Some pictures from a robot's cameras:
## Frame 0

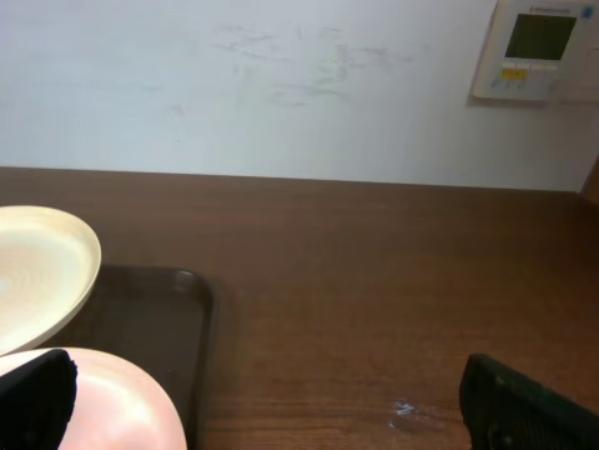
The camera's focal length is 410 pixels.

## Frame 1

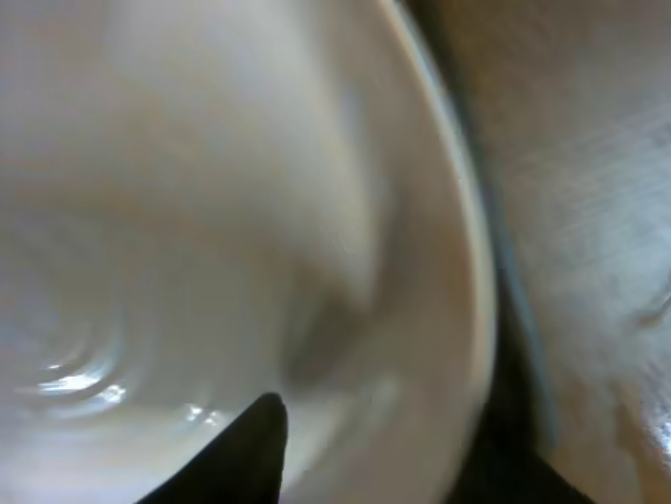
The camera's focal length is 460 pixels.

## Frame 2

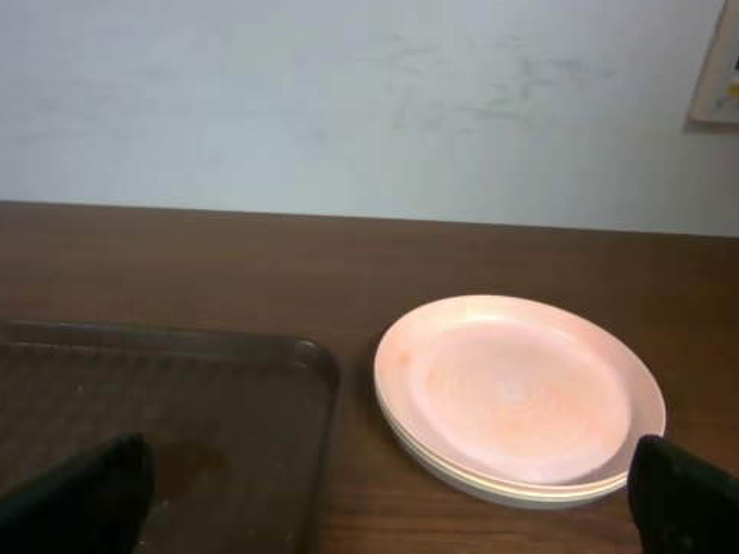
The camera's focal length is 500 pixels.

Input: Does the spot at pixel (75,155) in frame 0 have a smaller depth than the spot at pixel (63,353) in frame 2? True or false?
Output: false
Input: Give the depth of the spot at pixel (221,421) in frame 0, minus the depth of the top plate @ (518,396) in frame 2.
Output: -8.1 cm
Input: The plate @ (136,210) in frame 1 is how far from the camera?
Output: 10.0 cm
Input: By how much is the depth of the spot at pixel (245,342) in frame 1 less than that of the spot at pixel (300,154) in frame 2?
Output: 48.9 cm
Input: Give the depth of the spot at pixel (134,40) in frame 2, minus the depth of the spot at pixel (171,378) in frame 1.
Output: 42.8 cm
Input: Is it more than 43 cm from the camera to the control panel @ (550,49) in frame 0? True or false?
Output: true
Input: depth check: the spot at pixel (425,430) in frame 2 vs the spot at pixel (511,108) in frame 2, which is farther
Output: the spot at pixel (511,108) in frame 2
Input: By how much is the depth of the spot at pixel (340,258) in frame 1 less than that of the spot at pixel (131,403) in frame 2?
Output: 24.5 cm
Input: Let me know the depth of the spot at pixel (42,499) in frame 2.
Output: 6.9 cm
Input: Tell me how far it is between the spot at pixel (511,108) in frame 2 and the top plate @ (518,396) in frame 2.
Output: 34.8 cm
